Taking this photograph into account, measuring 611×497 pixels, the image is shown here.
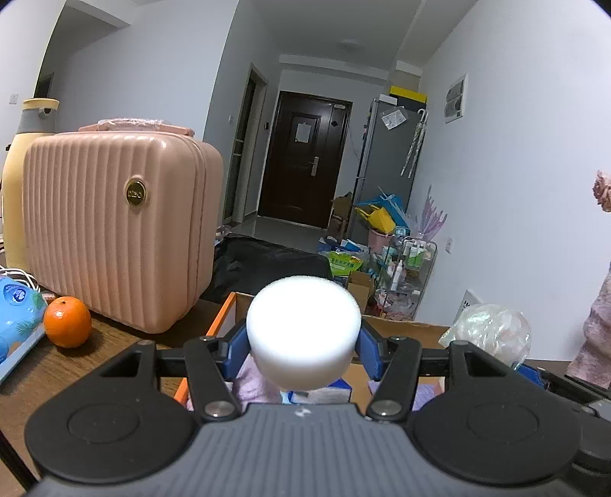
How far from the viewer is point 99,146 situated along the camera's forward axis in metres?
0.23

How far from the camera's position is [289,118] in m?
4.26

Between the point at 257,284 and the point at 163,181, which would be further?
the point at 257,284

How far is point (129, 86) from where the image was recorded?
2.17 m

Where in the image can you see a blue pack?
(17, 317)

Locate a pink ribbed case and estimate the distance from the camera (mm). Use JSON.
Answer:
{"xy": [118, 233], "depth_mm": 259}

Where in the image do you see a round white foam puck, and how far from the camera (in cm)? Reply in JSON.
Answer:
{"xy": [304, 329], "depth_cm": 12.5}

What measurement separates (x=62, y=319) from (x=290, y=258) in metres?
0.90

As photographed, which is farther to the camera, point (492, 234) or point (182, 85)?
point (182, 85)

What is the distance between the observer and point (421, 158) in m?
2.47

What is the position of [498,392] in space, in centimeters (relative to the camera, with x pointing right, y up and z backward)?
(5.1, -3.6, -5.6)

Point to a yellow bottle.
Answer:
(13, 191)

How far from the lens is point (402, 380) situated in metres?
0.07

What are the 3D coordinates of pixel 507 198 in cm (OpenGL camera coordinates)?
(90.7, 25.6, -102.2)

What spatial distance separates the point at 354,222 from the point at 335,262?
1.728ft

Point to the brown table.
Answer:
[57, 367]

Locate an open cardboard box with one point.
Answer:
[405, 331]

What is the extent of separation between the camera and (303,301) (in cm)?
13.7

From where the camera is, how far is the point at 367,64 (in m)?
3.50

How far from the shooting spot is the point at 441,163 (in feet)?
6.39

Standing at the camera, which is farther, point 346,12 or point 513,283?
point 346,12

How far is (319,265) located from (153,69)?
2.66 metres
